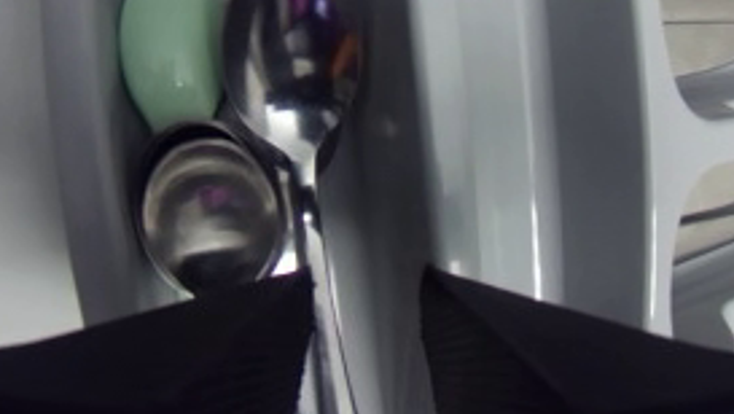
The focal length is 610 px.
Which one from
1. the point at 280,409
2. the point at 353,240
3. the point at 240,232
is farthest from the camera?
the point at 353,240

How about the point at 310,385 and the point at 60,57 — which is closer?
the point at 60,57

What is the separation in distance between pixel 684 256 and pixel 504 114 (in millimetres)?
93

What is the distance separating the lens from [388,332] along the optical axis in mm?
142

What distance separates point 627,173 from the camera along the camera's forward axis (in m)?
0.13

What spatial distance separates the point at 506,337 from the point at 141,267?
0.08 metres

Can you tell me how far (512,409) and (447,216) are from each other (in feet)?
0.17

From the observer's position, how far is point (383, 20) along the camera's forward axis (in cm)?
11.4

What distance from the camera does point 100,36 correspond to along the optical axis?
10.1 cm

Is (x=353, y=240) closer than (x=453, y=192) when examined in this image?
No

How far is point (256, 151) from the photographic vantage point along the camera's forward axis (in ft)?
0.39

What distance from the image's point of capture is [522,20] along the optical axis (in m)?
0.14

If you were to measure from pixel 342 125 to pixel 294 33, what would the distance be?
0.03 meters

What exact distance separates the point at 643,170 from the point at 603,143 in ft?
0.04

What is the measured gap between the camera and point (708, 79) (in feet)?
0.58

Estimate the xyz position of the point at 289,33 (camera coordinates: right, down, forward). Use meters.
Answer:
(-0.015, -0.032, 0.111)

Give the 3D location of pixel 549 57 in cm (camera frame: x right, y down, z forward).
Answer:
(4.5, -3.6, 14.3)

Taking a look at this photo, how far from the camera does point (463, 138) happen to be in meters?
0.11

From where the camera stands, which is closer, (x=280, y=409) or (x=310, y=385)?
(x=280, y=409)

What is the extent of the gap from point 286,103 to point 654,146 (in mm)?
79

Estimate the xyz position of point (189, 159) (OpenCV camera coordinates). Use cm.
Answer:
(-3.4, -0.8, 11.3)

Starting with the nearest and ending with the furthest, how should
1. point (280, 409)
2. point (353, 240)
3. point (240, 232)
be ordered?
point (280, 409), point (240, 232), point (353, 240)

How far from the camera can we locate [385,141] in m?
0.12
